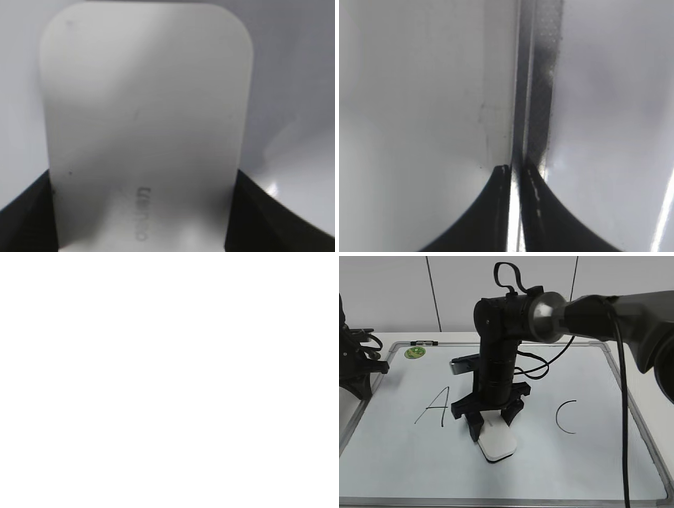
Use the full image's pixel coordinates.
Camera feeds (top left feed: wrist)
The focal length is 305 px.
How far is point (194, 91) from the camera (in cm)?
9.2
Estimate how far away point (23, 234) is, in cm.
7.7
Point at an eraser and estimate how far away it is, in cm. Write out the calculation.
Pixel: (145, 139)
Edges: (47, 142), (241, 142)
Apparent span = 241 - 47 = 194 px
Physical span ≈ 6.2 cm
Distance = focal length * physical span / apparent span = 305 * 6.2 / 194 = 9.7 cm
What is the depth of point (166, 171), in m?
0.10
